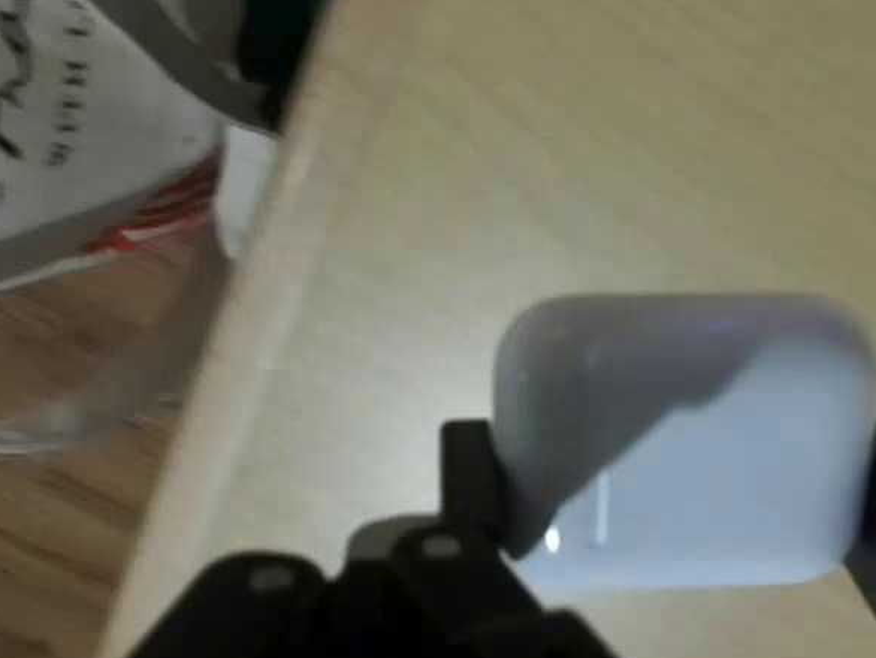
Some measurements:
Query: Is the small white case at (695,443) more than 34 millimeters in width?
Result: yes
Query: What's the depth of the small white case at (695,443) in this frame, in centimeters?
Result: About 15.1 centimeters.
